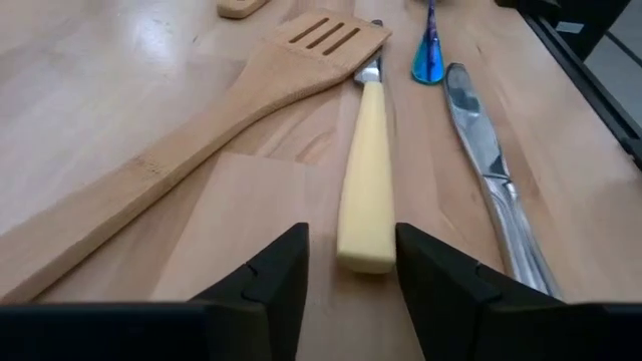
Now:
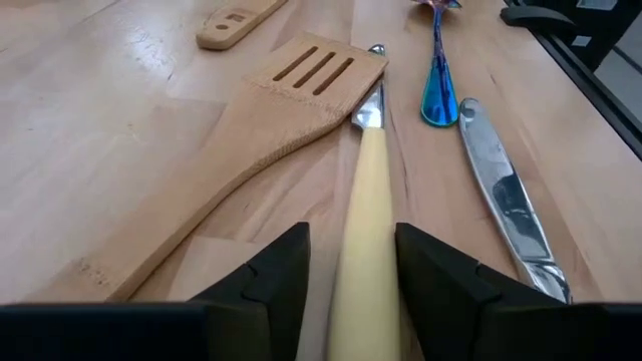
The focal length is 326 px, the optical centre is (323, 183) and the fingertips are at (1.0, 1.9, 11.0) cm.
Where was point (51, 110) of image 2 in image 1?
[96, 61]
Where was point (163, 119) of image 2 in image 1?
[191, 71]
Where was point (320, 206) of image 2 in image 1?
[325, 135]
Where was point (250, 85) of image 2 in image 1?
[269, 45]
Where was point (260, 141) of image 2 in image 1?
[276, 87]
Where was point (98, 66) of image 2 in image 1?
[132, 29]
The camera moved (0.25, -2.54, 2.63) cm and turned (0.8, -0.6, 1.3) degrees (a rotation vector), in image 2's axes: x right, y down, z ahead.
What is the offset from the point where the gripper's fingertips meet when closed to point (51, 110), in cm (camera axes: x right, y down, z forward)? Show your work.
Match in image 1: (96, 61)
Lens distortion: small
Corrected for the turn = (96, 61) rotated by (-0.8, 0.6, -1.3) degrees = (100, 72)
Parallax in x = 100 − 51 = 49 px
Pixels from centre = 100 − 323 = -223 px
Depth = (focal length × move right − pixels from centre × move ahead) ÷ parallax = (326 × 0.25 − (-223) × 2.63) ÷ 49 = (81.5 − (-586.49)) ÷ 49 = 667.99 ÷ 49 = 13.6 cm
Right of the camera ≈ -11.5 cm
Down from the camera ≈ -3.1 cm
From the fingertips = (right, down, depth) − fingertips = (-11.5, -3.1, 13.6) − (1.0, 1.9, 11.0) = (-12.5, -5.0, 2.6) cm
If I closed now, would that point be between the fingertips? no
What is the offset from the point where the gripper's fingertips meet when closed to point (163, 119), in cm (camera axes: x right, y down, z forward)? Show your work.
Match in image 1: (191, 71)
Lens distortion: small
Corrected for the turn = (191, 71) rotated by (-0.8, 0.6, -1.3) degrees = (193, 79)
Parallax in y = 79 − 119 = -40 px
Pixels from centre = 79 − 183 = -104 px
Depth = (focal length × move down − pixels from centre × move ahead) ÷ parallax = (326 × (-2.54) − (-104) × 2.63) ÷ (-40) = (-828.04 − (-273.52)) ÷ (-40) = -554.52 ÷ (-40) = 13.9 cm
Right of the camera = (x − centre x) × depth ÷ focal length = (163 − 323) × 13.9 ÷ 326 = -6.8 cm
Down from the camera = (y − centre y) × depth ÷ focal length = (119 − 183) × 13.9 ÷ 326 = -2.7 cm
From the fingertips = (right, down, depth) − fingertips = (-6.8, -2.7, 13.9) − (1.0, 1.9, 11.0) = (-7.8, -4.6, 2.9) cm
If I closed now, would that point be between the fingertips? no
